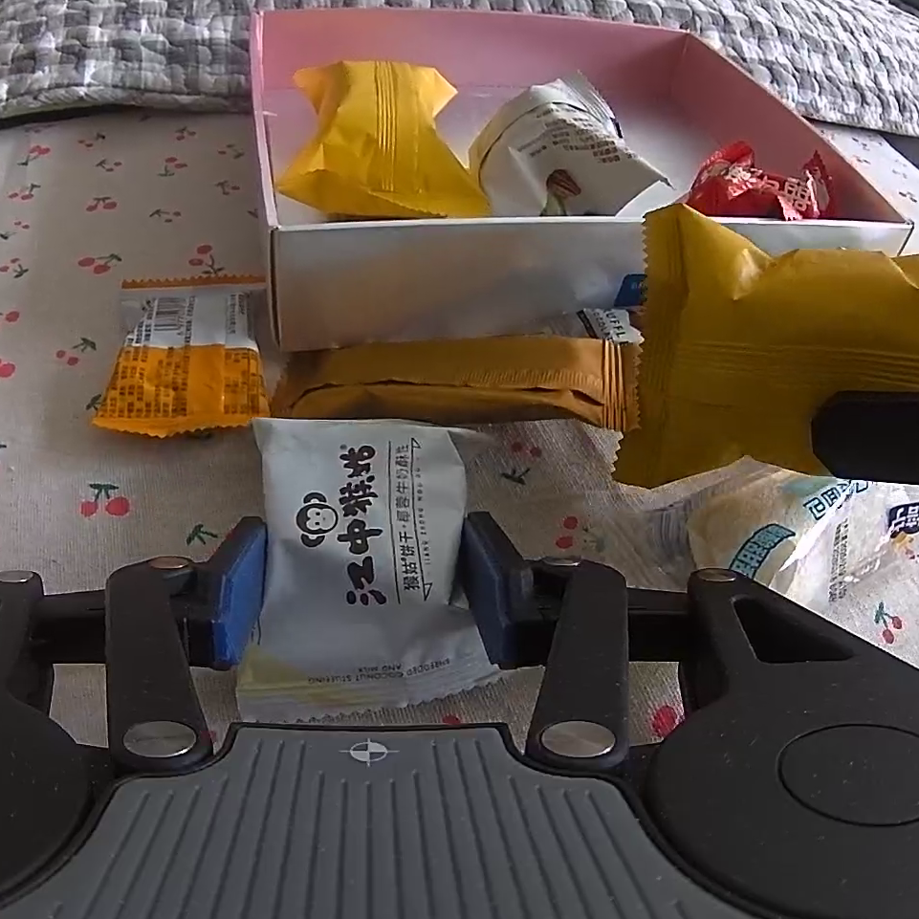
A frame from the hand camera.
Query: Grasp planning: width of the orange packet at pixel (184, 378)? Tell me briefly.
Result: Just about 4.5 cm.
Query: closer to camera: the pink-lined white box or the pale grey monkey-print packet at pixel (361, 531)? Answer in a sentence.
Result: Pretty sure it's the pale grey monkey-print packet.
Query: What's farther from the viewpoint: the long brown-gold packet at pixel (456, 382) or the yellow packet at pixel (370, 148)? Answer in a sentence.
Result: I'd go with the yellow packet.
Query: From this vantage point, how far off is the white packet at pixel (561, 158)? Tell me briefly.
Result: Looks like 22.6 cm.
